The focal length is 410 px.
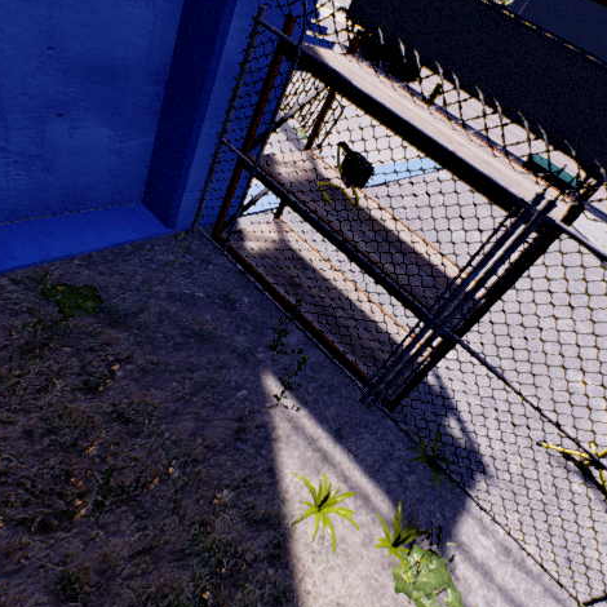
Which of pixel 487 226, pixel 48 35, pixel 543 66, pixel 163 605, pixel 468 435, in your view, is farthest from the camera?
pixel 543 66

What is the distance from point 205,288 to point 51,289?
4.08ft

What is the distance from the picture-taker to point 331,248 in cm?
534

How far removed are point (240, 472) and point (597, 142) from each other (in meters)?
16.1

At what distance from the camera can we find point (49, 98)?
2.99m

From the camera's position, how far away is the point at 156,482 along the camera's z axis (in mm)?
2640

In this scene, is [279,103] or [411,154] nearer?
[279,103]

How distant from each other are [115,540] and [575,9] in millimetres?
39386

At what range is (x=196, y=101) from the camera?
134 inches

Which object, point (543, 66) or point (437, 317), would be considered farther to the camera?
point (543, 66)

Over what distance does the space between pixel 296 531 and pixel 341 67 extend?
3444mm

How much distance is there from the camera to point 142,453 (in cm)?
272

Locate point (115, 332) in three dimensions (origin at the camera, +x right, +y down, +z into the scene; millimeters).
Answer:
(-1427, 206, 3232)

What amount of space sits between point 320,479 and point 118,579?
4.23 ft

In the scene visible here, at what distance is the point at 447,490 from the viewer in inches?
136

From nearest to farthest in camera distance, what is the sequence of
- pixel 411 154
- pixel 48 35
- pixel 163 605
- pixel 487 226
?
pixel 163 605
pixel 48 35
pixel 487 226
pixel 411 154

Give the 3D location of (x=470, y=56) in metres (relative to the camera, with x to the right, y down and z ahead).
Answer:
(6.30, -9.33, 14.64)

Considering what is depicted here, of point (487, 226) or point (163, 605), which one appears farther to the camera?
point (487, 226)

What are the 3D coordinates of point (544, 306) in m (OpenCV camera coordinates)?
(4.02, 0.03, 6.76)

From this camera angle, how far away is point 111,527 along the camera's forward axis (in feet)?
7.87

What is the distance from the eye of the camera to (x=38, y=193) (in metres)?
3.47

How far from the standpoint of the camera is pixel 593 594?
332 cm

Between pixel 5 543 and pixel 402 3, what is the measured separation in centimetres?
1938
